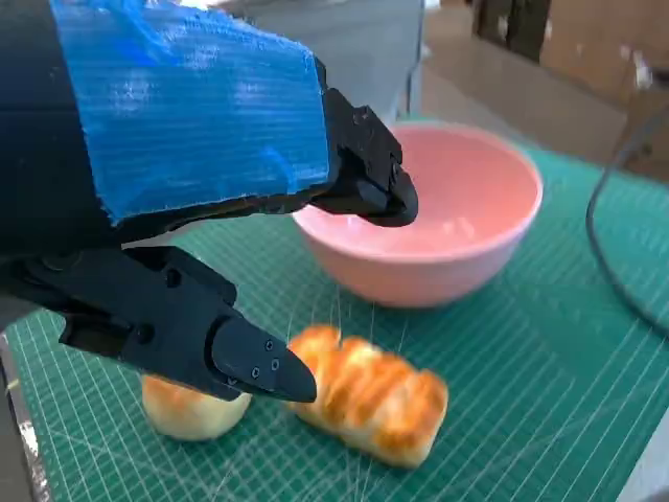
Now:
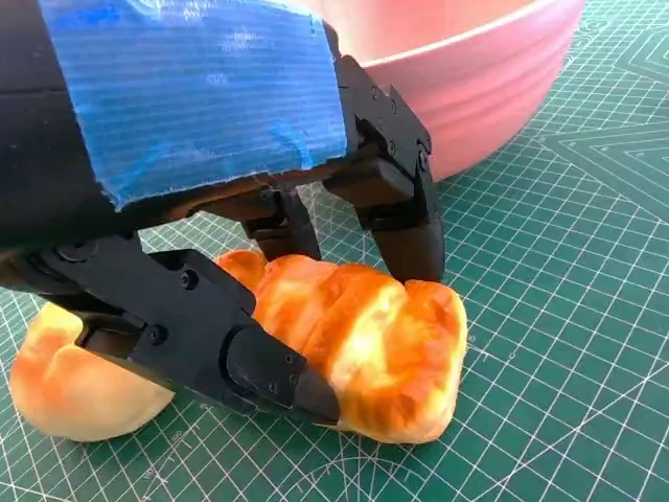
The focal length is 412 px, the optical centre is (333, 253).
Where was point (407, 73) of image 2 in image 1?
[420, 260]
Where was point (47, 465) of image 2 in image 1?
[154, 451]
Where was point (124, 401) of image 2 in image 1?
[217, 418]
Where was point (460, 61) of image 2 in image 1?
[450, 260]
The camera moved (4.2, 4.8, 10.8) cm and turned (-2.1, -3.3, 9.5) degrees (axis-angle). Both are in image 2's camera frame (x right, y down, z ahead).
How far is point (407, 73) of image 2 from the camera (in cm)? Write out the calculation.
Same point in image 1: (420, 260)
Lens distortion: small
With the camera's turn undone = (420, 260) rotated by (2.1, 3.3, -9.5) degrees = (444, 228)
Parallax in y = 228 - 73 = 155 px
Pixels from centre = 228 - 253 = -25 px
Depth = (focal length * move down - pixels from centre * move ahead) / parallax = (412 * 4.8 - (-25) * 10.8) / 155 = (1977.6 - (-270)) / 155 = 2247.6 / 155 = 14.5 cm
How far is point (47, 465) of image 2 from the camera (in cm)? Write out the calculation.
Same point in image 1: (154, 451)
Lens distortion: small
With the camera's turn undone = (154, 451) rotated by (2.1, 3.3, -9.5) degrees = (217, 453)
Parallax in x = 217 - 47 = 170 px
Pixels from centre = 217 - 333 = -116 px
Depth = (focal length * move right - pixels from centre * move ahead) / parallax = (412 * 4.2 - (-116) * 10.8) / 170 = (1730.4 - (-1252.8)) / 170 = 2983.2 / 170 = 17.5 cm
